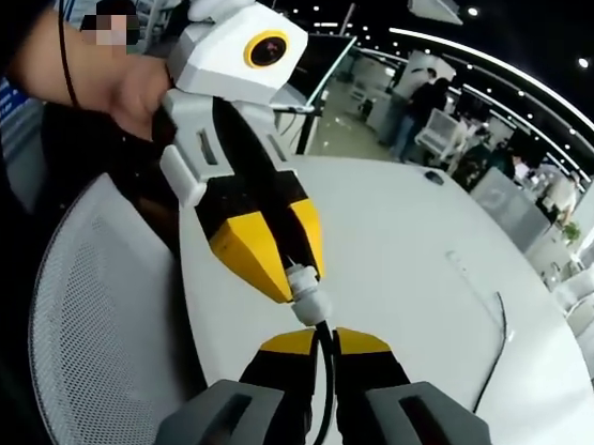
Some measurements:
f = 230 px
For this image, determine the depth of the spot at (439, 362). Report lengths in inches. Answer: 10.6 in
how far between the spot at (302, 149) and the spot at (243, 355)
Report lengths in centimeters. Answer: 72.0 cm
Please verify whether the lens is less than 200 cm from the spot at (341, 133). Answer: nope
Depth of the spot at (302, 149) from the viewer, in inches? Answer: 31.9 in
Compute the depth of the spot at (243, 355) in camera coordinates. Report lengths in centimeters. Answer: 24.3 cm
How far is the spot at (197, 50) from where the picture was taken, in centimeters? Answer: 8.6 cm
